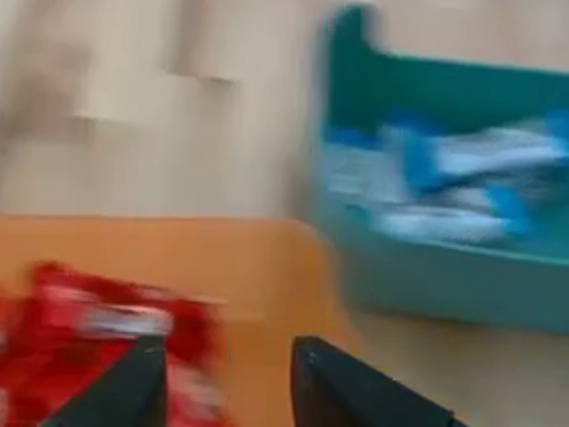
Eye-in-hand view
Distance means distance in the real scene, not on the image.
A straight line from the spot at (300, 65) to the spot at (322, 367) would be 346 mm long.
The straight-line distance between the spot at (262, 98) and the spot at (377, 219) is 123 mm.
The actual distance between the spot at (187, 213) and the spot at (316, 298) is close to 107 mm.
